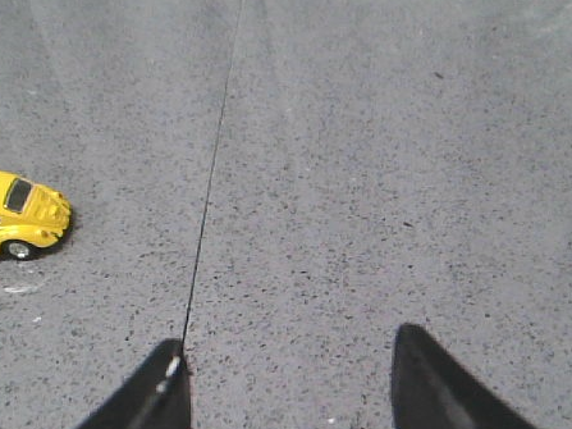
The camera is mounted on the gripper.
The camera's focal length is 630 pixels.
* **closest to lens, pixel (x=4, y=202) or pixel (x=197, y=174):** Pixel (x=4, y=202)
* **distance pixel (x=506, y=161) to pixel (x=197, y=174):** 20.1 cm
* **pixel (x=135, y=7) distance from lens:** 61.4 cm
